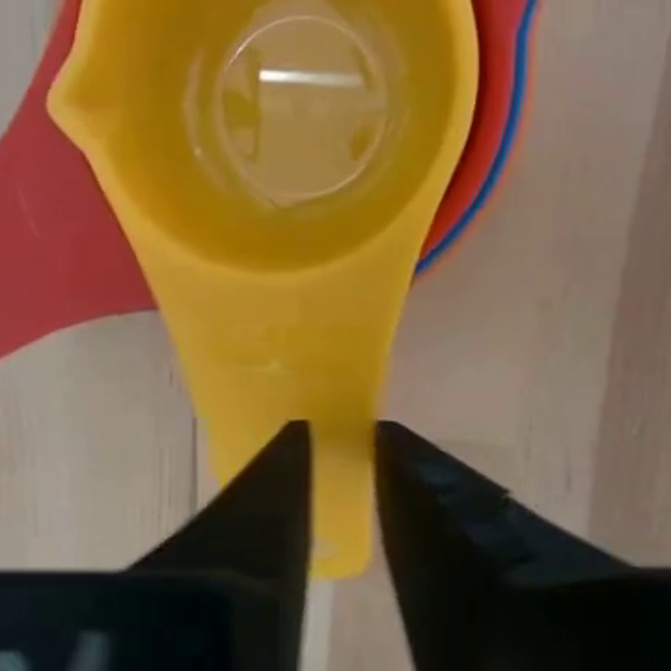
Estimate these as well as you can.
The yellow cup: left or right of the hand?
left
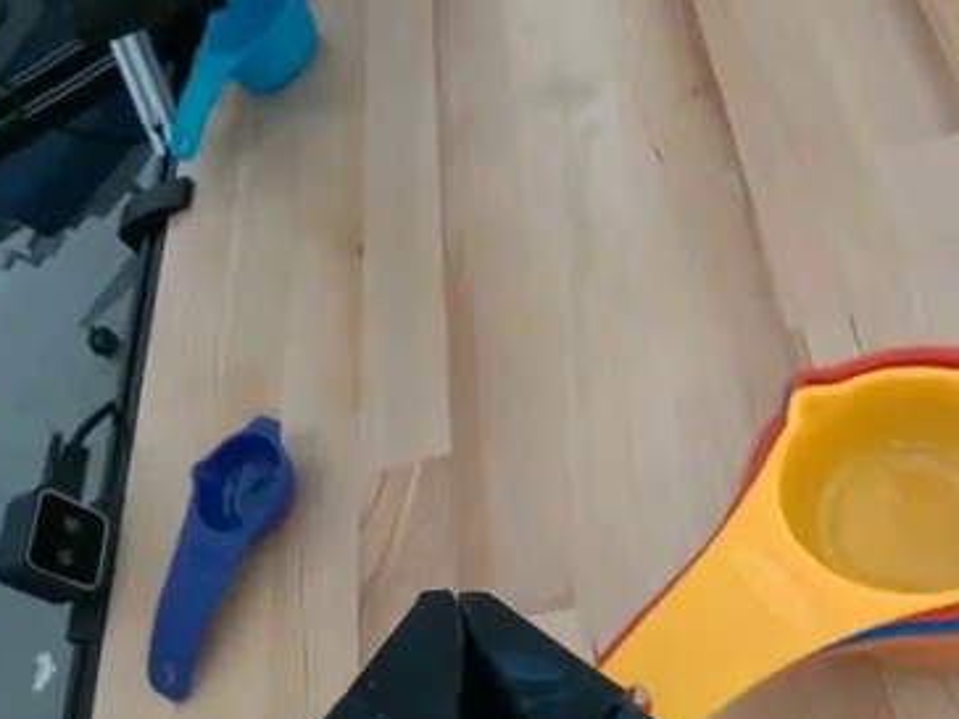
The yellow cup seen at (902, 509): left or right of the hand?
right
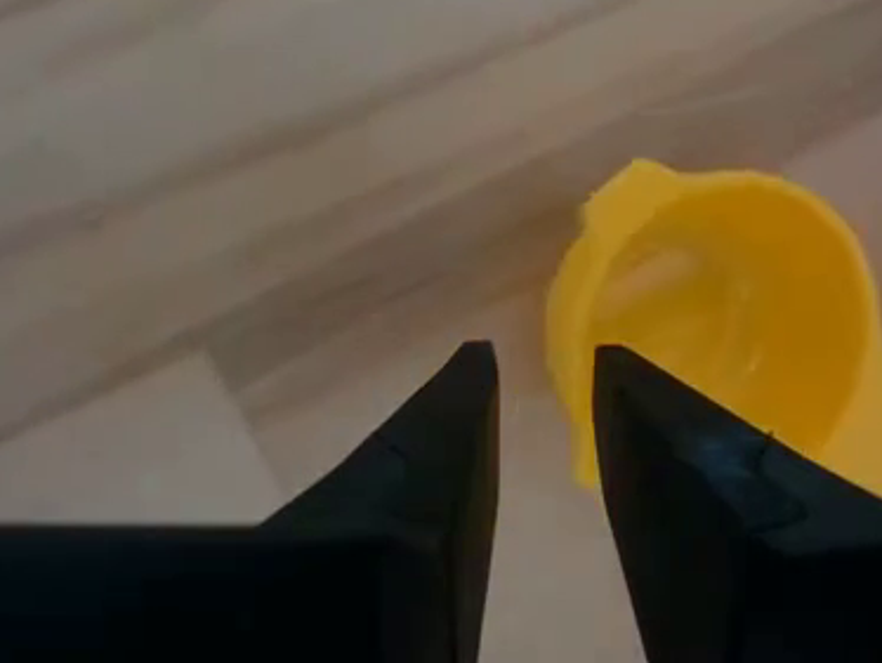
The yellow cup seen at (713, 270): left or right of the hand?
right
